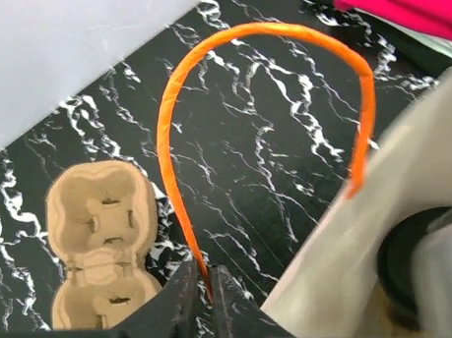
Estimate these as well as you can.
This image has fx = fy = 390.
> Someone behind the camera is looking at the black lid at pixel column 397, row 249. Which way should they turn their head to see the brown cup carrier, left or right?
Left
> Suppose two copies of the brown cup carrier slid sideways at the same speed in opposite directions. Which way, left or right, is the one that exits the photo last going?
Right
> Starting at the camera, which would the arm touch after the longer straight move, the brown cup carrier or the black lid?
The brown cup carrier
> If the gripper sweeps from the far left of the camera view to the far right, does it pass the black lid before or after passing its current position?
After
